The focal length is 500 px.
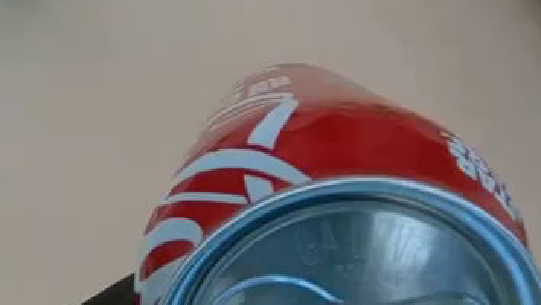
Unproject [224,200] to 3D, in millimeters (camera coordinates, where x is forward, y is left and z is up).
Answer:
(70, 7, -7)

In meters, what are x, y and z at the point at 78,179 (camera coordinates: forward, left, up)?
(0.278, 0.108, -0.015)

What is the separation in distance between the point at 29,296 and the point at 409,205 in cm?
26.6

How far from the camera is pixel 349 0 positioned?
0.28 metres

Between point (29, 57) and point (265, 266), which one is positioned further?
point (29, 57)

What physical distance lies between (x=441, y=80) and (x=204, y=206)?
0.720ft

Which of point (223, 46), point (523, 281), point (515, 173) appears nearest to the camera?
point (523, 281)

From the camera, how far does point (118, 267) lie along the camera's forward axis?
0.876 feet

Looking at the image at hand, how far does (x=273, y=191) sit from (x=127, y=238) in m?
0.22

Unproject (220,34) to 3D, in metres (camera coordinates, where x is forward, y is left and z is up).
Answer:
(0.281, 0.028, 0.065)

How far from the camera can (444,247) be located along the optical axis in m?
0.07

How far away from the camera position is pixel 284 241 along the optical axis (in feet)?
0.22

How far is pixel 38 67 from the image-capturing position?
291mm

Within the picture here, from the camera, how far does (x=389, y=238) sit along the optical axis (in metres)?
0.07

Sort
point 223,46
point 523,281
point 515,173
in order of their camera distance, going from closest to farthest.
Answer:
point 523,281
point 515,173
point 223,46

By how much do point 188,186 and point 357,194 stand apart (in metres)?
0.03

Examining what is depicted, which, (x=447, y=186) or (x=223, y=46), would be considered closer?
(x=447, y=186)

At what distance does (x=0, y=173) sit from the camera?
284 millimetres

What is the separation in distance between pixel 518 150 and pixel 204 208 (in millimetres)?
226

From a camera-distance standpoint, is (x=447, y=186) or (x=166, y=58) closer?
(x=447, y=186)

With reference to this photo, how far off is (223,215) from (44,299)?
9.63 inches

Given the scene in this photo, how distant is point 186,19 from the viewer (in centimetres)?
28.5

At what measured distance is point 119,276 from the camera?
26.6 centimetres
